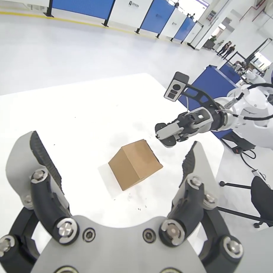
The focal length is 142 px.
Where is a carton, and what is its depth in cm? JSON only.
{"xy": [136, 168], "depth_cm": 30.0}
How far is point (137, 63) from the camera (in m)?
2.695
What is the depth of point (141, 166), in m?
0.308
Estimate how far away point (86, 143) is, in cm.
37.7
